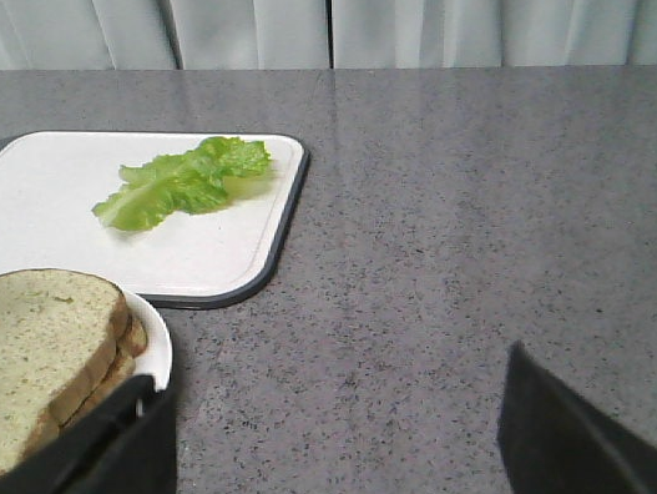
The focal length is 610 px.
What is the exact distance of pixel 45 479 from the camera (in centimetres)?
7.8

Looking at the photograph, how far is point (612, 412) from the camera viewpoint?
33.7 centimetres

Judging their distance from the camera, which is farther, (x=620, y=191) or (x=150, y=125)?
(x=150, y=125)

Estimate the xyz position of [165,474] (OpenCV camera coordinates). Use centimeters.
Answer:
(-2.9, 4.1, 11.1)

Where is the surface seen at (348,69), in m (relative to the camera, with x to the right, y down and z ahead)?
(0.024, -0.217, 0.749)

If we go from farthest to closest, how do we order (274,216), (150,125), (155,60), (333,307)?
(155,60)
(150,125)
(274,216)
(333,307)

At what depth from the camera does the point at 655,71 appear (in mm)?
689

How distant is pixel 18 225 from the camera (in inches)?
19.80

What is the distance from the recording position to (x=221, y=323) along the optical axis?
1.335 ft

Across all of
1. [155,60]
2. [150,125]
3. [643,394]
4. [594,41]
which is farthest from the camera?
[155,60]

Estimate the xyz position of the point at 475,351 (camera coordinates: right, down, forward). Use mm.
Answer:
(90, 63, 376)

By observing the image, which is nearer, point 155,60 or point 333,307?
point 333,307

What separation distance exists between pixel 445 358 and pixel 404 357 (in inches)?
0.97

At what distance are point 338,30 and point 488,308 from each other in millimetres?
445

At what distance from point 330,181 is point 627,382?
0.943 ft

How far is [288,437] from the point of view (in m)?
0.33

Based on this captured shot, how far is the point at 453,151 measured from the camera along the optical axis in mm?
573

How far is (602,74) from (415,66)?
207 millimetres

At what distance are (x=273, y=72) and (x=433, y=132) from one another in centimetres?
24.5

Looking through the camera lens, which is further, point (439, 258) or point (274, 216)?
point (274, 216)

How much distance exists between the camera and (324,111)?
25.86 inches

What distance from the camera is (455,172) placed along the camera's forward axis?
0.54 metres

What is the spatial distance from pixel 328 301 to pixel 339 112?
11.59 inches
